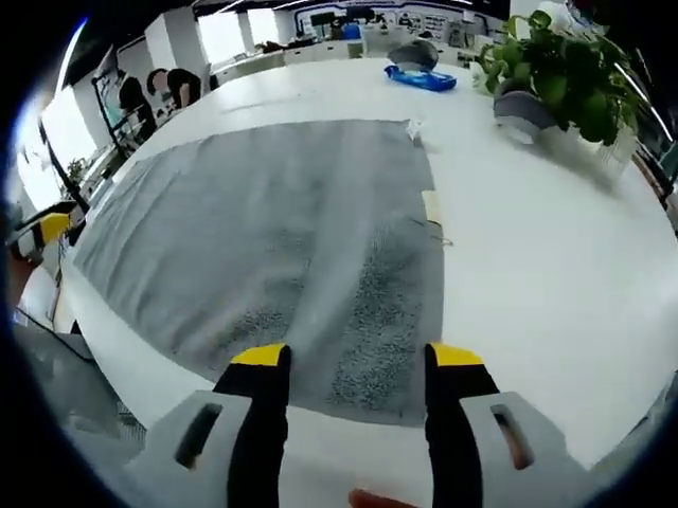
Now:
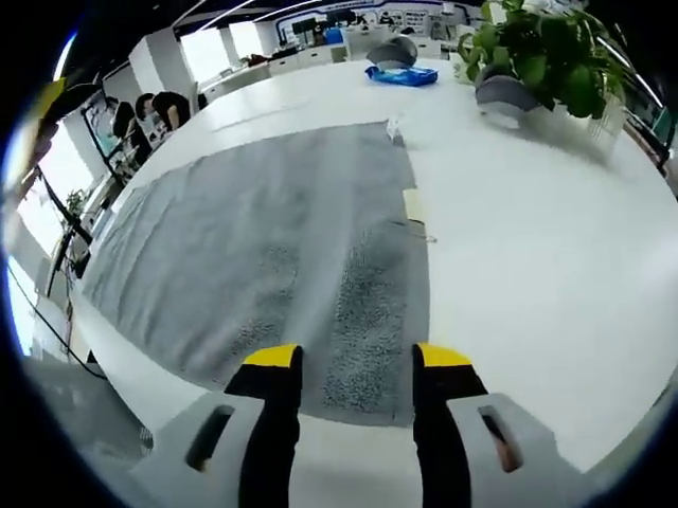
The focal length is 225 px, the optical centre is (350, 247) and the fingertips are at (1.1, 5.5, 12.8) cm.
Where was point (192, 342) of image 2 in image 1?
[188, 324]
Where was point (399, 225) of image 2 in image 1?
[419, 225]
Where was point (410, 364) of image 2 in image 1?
[423, 363]
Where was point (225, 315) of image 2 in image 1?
[227, 299]
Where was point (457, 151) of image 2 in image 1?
[473, 159]
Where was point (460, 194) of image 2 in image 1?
[476, 200]
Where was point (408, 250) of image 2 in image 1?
[426, 250]
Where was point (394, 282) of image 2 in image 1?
[411, 280]
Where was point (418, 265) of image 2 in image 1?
[435, 266]
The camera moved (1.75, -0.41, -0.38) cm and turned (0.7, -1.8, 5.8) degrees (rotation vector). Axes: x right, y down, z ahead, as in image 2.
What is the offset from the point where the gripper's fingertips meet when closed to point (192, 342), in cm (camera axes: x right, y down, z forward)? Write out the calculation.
In image 1: (188, 324)
Lens distortion: too large to triangulate
Estimated depth ~ 14.0 cm
Right of the camera ~ -13.2 cm
Down from the camera ~ 7.9 cm
From the fingertips = (right, down, depth) - fingertips = (-13.2, 7.9, 14.0) - (1.1, 5.5, 12.8) = (-14.3, 2.4, 1.2) cm
Would closing now pinch that exact spot? no
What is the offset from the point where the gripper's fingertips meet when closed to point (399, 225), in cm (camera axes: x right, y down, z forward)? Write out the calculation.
In image 1: (419, 225)
Lens distortion: small
Without the rotation = (419, 225) rotated by (-0.7, 1.8, -5.8) degrees = (424, 220)
Parallax in x = 424 - 399 = 25 px
Pixels from centre = 424 - 350 = 74 px
Depth = (focal length * move right - pixels from centre * move ahead) / parallax = (225 * 1.75 - 74 * (-0.38)) / 25 = (393.75 - (-28.12)) / 25 = 421.87 / 25 = 16.9 cm
Right of the camera = (x - centre x) * depth / focal length = (399 - 350) * 16.9 / 225 = 3.7 cm
Down from the camera = (y - centre y) * depth / focal length = (225 - 247) * 16.9 / 225 = -1.7 cm
From the fingertips = (right, down, depth) - fingertips = (3.7, -1.7, 16.9) - (1.1, 5.5, 12.8) = (2.6, -7.2, 4.1) cm
Would closing now pinch that exact spot? no
